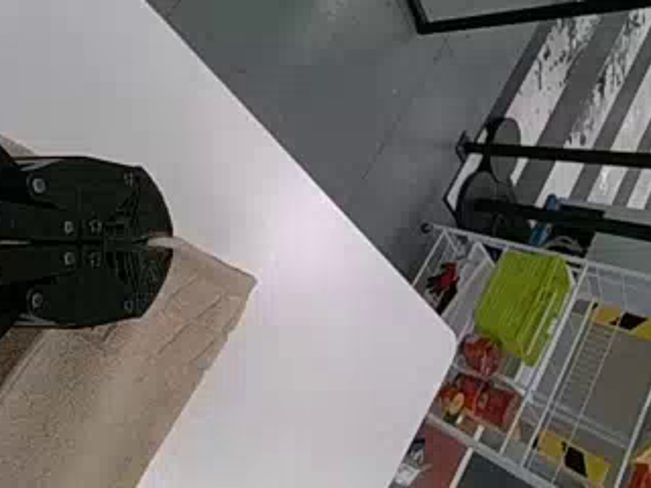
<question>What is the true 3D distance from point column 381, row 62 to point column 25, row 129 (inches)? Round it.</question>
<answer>57 in</answer>
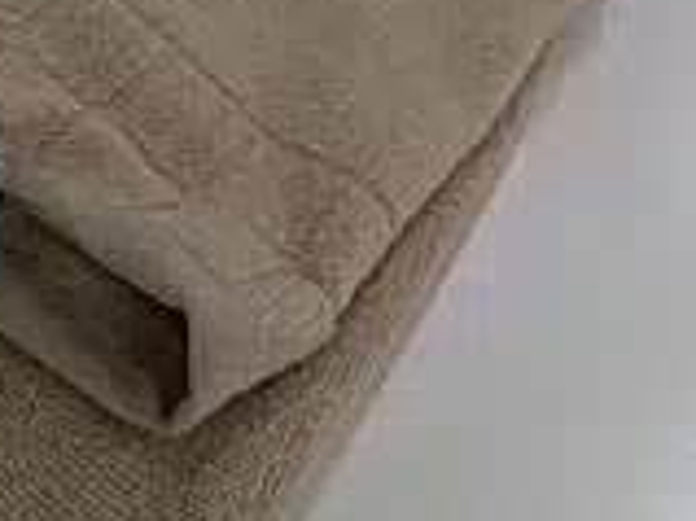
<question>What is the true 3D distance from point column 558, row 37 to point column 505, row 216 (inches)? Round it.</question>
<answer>4 in</answer>
